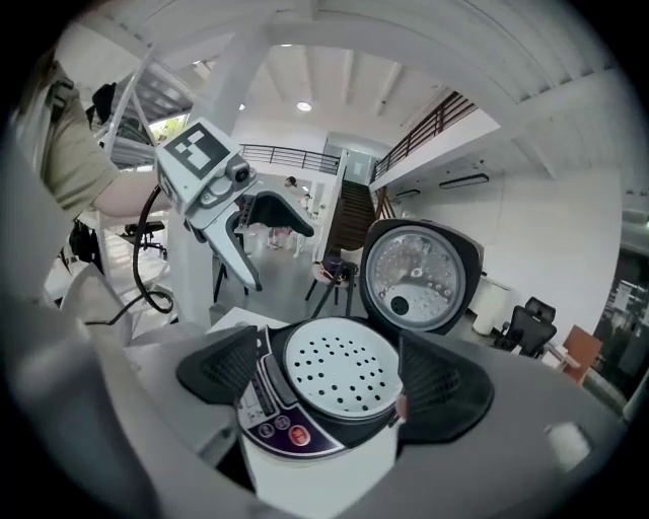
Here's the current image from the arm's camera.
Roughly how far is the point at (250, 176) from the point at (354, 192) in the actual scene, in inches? 216.3
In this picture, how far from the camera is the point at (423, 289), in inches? 11.5
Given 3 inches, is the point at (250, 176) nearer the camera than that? no
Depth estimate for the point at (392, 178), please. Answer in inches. 142.1
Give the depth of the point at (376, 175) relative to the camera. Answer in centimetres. 534.6
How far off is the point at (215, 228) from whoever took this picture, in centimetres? 13.7
